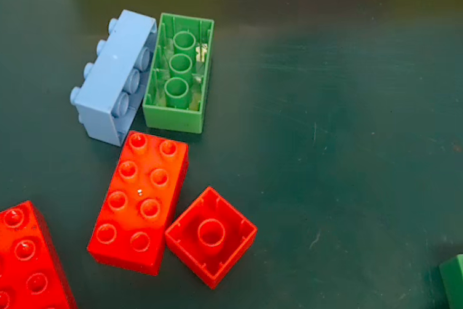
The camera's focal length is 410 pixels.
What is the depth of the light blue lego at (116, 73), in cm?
21.1
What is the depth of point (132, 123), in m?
0.235
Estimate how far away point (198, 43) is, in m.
0.250
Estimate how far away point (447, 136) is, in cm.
25.9
